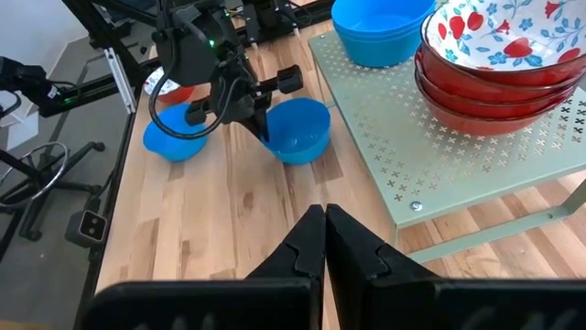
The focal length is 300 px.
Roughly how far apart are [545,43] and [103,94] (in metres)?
0.894

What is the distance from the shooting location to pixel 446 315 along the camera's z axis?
1.45 inches

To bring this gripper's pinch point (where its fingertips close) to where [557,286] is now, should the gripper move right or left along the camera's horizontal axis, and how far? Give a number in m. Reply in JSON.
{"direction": "right", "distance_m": 0.020}

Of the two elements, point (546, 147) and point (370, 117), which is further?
point (370, 117)

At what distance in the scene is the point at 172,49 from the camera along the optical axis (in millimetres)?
317

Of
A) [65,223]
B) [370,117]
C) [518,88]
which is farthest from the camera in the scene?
[65,223]

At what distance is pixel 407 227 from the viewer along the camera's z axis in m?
0.385

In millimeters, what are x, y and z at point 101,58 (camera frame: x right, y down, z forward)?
(-2038, -1108, 3050)

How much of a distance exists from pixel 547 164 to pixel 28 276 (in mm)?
2270

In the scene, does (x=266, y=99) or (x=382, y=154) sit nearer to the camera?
(x=382, y=154)

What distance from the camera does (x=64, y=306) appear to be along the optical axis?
145.7 cm

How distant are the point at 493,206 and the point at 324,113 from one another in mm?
266

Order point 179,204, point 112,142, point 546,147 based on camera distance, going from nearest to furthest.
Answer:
1. point 546,147
2. point 179,204
3. point 112,142

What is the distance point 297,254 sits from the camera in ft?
0.222

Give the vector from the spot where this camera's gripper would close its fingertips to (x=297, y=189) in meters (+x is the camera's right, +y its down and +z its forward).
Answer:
(-0.013, 0.017, 0.352)

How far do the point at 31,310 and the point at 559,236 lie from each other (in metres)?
2.113

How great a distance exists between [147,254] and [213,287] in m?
0.491

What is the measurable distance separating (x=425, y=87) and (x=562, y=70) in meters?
0.087

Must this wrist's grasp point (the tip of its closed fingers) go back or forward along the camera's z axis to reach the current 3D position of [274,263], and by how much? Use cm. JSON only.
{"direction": "back", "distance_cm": 4.5}

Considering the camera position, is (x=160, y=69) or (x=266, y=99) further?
(x=160, y=69)

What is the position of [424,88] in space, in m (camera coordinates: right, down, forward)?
(0.106, -0.066, 0.253)

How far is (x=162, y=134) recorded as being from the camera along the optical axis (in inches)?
23.08

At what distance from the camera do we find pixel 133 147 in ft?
2.037

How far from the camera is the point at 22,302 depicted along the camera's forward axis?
1.540m

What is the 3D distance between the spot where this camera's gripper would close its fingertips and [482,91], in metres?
0.169

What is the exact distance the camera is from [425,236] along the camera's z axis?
1.224 ft

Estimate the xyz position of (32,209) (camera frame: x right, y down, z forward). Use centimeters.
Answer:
(-168.1, 27.5, 186.7)
